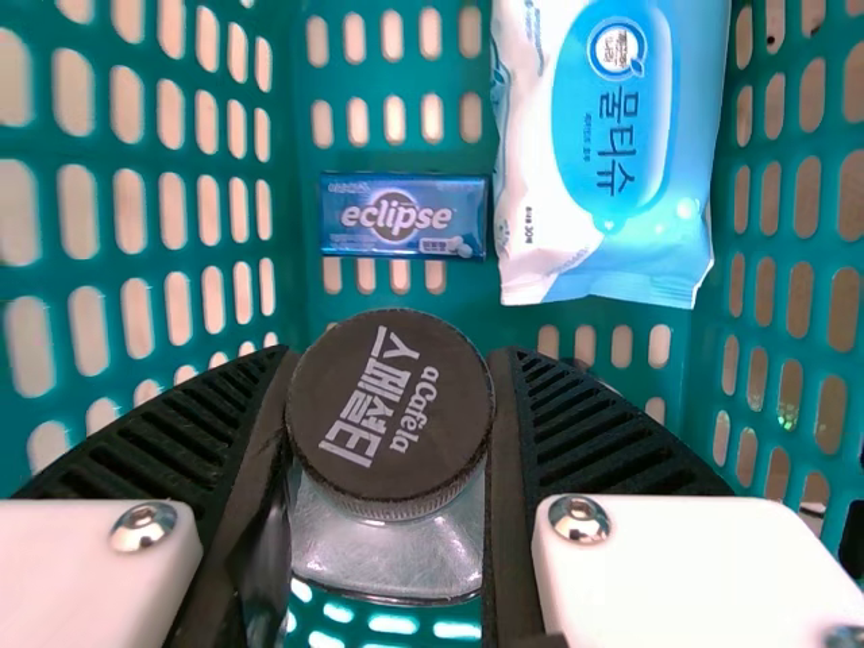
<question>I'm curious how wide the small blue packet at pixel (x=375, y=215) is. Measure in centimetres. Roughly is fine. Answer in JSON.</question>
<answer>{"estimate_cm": 4}</answer>
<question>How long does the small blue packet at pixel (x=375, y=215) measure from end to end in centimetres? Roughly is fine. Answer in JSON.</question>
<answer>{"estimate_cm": 8}</answer>
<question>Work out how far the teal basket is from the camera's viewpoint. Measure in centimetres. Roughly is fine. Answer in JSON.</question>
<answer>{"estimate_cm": 18}</answer>
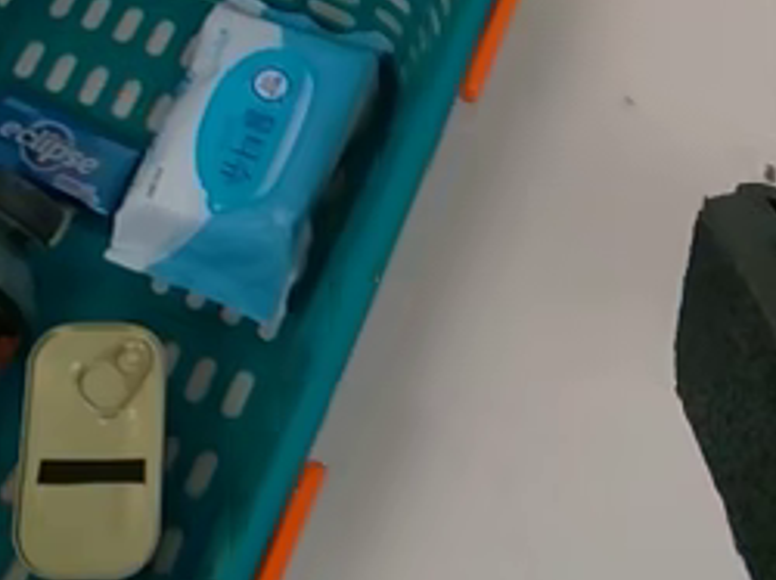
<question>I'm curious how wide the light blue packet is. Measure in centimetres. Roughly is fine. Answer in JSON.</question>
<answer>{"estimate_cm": 8}</answer>
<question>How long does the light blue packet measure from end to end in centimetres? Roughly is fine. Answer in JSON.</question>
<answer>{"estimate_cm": 14}</answer>
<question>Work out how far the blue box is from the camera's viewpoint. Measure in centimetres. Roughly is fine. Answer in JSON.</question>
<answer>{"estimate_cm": 56}</answer>
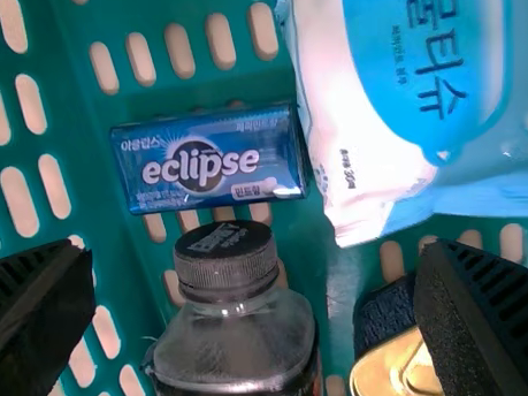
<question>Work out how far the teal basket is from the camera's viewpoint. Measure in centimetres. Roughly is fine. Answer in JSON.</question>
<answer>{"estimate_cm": 18}</answer>
